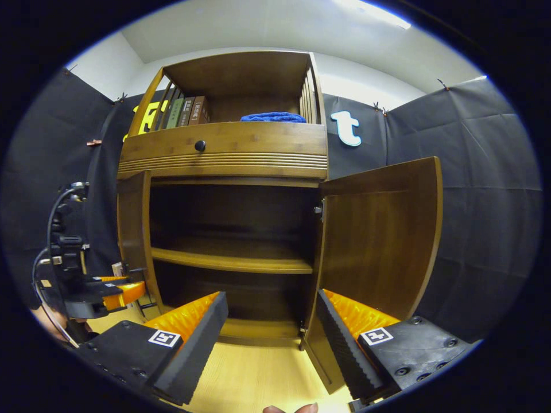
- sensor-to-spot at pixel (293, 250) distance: 55.6 centimetres
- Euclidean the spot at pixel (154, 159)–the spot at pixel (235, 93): 60.4 centimetres
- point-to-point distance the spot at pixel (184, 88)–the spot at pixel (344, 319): 93.4 centimetres
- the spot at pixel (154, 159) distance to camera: 35.1 centimetres
